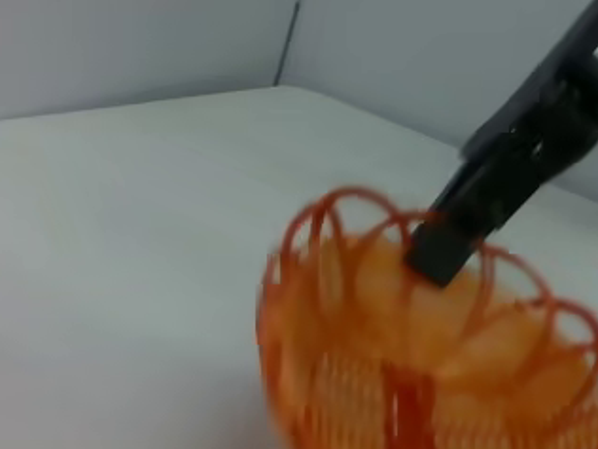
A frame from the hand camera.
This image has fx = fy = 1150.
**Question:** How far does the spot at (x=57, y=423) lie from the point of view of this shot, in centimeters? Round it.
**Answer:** 37

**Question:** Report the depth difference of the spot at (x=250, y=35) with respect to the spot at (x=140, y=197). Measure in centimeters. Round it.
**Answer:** 27

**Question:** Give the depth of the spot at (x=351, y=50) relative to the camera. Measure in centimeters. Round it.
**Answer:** 92

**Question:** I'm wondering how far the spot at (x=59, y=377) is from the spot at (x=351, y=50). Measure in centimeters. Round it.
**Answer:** 57

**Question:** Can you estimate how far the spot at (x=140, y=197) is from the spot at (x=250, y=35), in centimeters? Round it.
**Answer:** 31

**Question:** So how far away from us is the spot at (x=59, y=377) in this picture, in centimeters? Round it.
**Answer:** 40

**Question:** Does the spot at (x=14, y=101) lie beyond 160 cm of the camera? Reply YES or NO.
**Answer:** NO

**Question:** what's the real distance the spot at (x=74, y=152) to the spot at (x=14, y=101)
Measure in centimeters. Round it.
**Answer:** 5

